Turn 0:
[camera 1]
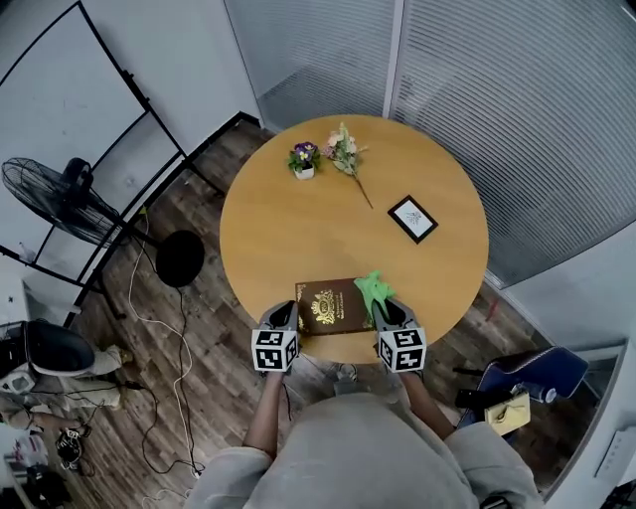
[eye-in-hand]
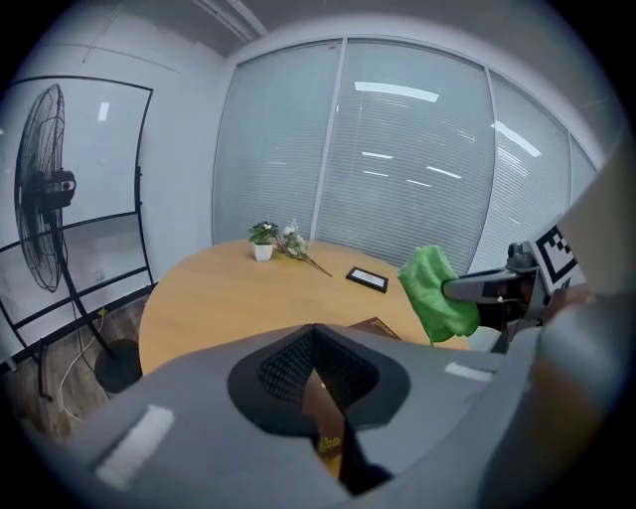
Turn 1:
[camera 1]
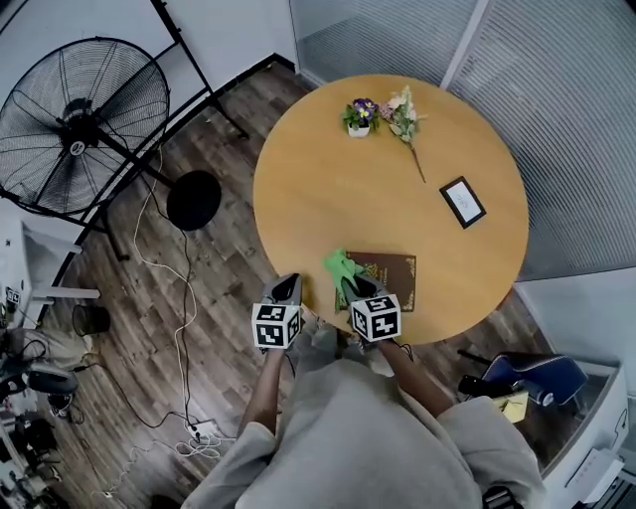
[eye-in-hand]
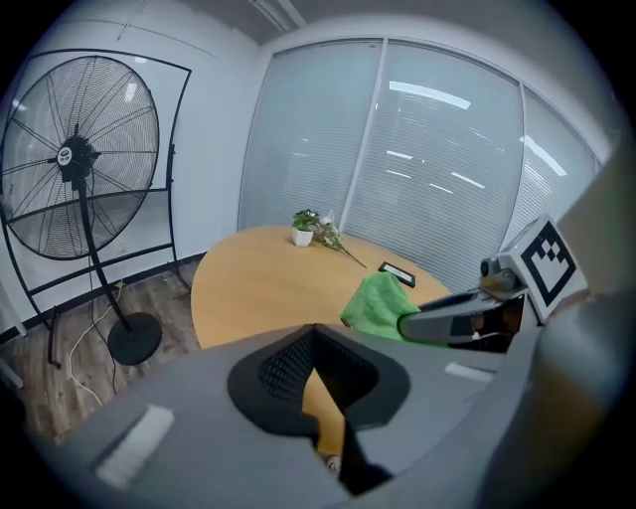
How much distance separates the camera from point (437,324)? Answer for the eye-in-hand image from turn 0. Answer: 18.0 centimetres
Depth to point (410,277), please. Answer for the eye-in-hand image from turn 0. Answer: 19.5 centimetres
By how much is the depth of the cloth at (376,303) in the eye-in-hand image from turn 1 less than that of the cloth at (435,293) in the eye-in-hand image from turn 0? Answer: 2.6 centimetres
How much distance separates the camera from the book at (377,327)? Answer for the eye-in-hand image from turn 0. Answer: 26.2 centimetres
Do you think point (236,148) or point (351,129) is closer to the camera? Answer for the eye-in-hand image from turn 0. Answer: Point (351,129)
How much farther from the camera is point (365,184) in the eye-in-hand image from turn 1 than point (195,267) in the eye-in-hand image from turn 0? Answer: 49.2 centimetres
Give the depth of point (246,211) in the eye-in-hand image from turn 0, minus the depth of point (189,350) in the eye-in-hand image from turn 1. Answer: 49.2 centimetres
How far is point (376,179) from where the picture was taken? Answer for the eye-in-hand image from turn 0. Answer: 81.0 centimetres
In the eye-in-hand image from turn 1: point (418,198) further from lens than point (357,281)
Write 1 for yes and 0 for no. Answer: 1
